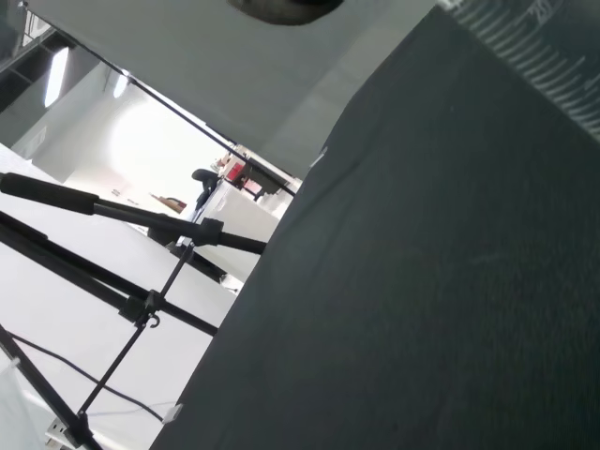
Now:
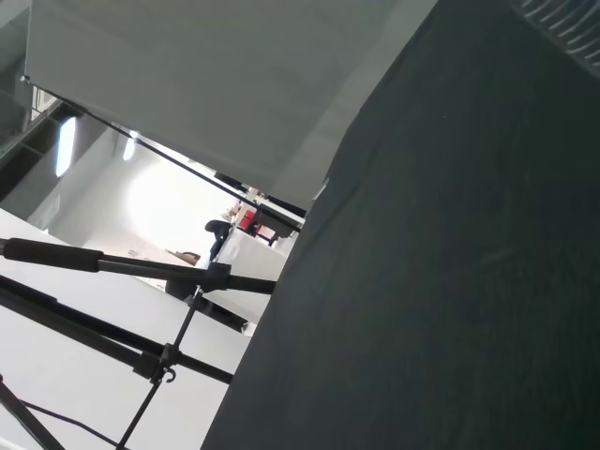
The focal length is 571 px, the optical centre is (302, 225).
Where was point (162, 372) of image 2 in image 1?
[147, 317]
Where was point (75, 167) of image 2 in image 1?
[64, 99]
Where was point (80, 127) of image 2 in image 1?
[71, 58]
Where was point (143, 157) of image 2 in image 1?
[133, 96]
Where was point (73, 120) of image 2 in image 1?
[66, 51]
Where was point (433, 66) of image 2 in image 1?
[445, 52]
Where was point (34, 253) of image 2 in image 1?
[30, 190]
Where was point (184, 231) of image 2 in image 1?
[169, 175]
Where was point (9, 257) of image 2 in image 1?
[7, 191]
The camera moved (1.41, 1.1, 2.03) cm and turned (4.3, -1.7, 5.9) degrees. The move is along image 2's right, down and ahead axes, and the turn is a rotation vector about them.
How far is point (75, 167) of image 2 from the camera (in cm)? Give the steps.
In image 1: (64, 99)
Lens distortion: small
With the camera's turn undone = (64, 99) rotated by (-4.3, 1.7, -5.9) degrees = (77, 168)
Disparity in x = 77 - 75 = 2 px, too small to triangulate
Estimated depth ≈ 700.3 cm
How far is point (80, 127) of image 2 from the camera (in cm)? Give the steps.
In image 1: (71, 58)
Lens distortion: small
With the camera's turn undone = (71, 58) rotated by (-4.3, 1.7, -5.9) degrees = (81, 128)
Disparity in x = 81 - 80 = 1 px, too small to triangulate
Estimated depth ≈ 677.8 cm
